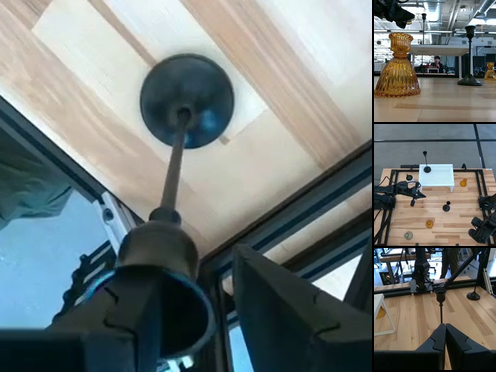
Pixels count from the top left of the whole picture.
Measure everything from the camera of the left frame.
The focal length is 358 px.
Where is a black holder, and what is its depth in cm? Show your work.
Position in the image: (186, 99)
Edge pixels: (139, 101), (234, 101)
Size in pixels = 234 - 139 = 95 px
Real size ~ 6.6 cm
Depth = focal length * real size / size in pixels = 358 * 6.6 / 95 = 24.9 cm
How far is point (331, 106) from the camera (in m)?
0.256
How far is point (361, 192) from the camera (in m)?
0.270
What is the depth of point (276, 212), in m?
0.295
